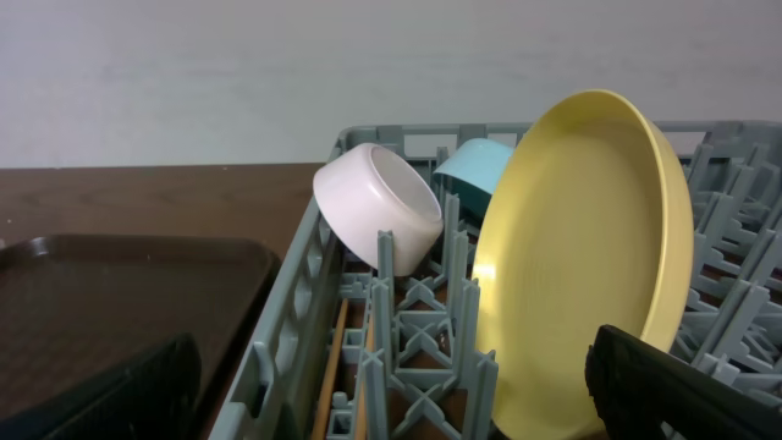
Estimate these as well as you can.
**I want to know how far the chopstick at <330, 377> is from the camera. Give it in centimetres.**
The depth is 26.4 cm.

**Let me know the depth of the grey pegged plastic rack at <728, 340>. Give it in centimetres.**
The grey pegged plastic rack at <728, 340> sits about 24.1 cm away.

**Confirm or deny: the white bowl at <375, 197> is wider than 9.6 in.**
no

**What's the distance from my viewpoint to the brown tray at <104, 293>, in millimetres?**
About 367 mm from the camera.

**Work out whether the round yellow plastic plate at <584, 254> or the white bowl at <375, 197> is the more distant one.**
I think the white bowl.

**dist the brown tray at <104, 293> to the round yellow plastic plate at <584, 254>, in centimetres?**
Approximately 40.5 cm.

